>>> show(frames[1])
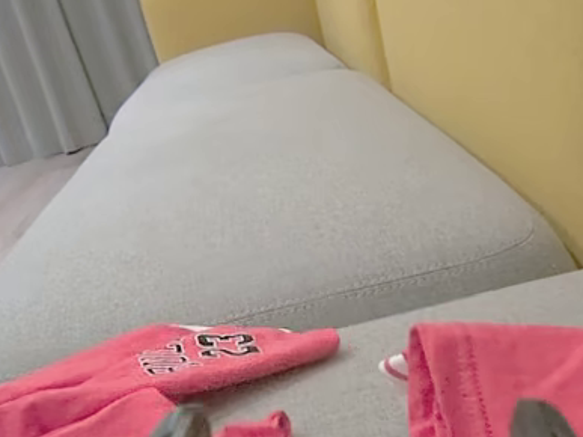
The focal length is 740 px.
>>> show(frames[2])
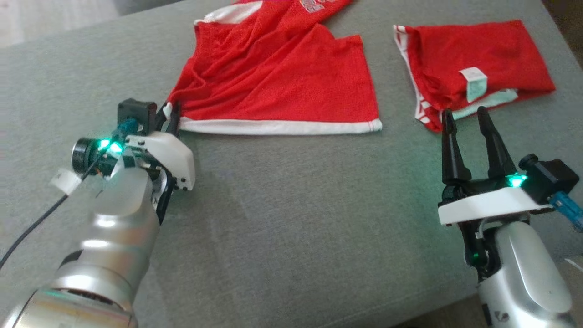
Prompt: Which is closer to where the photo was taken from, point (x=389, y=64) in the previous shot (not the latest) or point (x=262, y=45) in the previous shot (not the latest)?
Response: Point (x=389, y=64) in the previous shot (not the latest)

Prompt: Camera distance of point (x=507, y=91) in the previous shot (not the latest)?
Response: About 2.5 ft

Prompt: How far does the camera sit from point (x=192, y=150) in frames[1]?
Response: About 3.2 ft

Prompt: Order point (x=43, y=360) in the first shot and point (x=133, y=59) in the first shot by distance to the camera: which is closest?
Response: Point (x=43, y=360) in the first shot

